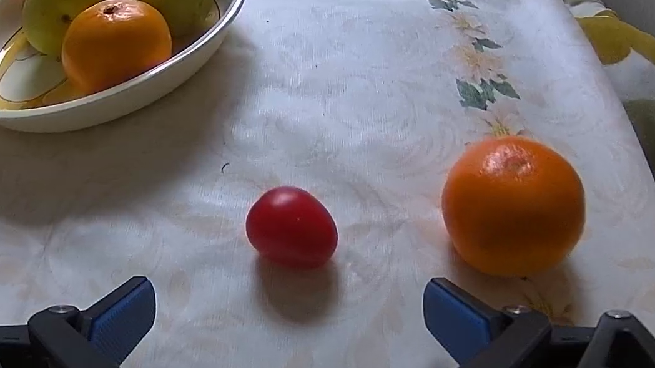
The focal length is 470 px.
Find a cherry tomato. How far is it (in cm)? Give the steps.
Position in the image: (290, 227)
Edge pixels: (259, 198), (326, 265)
Span in the image = sqrt((326 - 259)**2 + (265 - 198)**2) = 95 px
True span ~ 3.5 cm
Distance = focal length * true span / span in the image = 470 * 3.5 / 95 = 17.3 cm
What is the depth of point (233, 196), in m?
0.199
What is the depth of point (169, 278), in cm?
17.5
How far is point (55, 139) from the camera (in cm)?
22.6
